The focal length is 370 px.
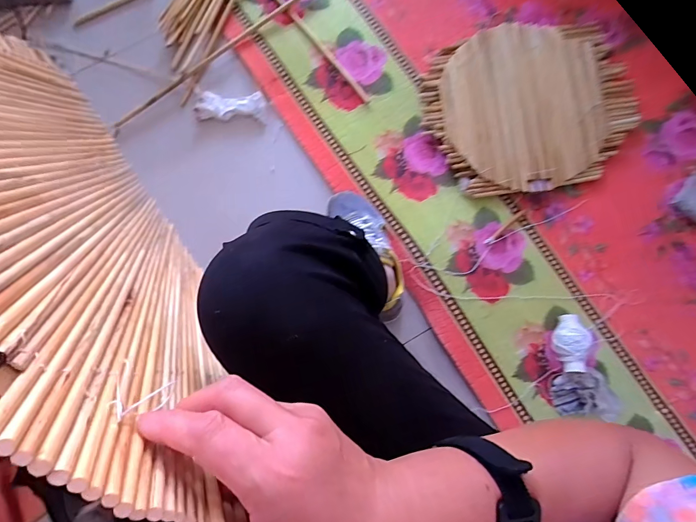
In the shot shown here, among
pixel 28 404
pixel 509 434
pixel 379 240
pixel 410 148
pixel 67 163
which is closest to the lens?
pixel 28 404

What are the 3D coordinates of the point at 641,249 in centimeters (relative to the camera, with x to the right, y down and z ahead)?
(54.5, -2.2, 68.9)

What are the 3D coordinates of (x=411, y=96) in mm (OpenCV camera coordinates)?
(126, -329, 739)

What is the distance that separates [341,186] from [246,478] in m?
0.611

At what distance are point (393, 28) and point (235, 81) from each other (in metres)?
0.356

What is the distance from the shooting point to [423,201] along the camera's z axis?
706 mm

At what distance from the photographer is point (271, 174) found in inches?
28.80

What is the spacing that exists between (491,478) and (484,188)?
591mm

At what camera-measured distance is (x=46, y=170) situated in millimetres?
296

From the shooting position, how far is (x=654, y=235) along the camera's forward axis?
0.711 m

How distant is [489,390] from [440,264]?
0.800ft

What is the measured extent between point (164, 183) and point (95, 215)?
0.433 m

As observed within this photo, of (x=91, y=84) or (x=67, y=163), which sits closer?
(x=67, y=163)

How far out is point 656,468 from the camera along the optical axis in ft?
0.817

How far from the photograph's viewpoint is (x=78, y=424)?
0.153 metres

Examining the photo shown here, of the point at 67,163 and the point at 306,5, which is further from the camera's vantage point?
the point at 306,5

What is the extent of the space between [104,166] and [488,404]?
2.294 ft

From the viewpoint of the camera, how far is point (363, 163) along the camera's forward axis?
72.7 centimetres

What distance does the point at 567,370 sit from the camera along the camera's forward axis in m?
0.663

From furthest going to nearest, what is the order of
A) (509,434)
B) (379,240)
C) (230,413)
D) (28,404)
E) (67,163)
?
(379,240)
(67,163)
(509,434)
(230,413)
(28,404)

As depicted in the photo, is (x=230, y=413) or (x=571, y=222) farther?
(x=571, y=222)

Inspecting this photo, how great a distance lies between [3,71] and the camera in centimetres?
33.4

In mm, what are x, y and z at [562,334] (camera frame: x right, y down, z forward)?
(381, 130, 657)
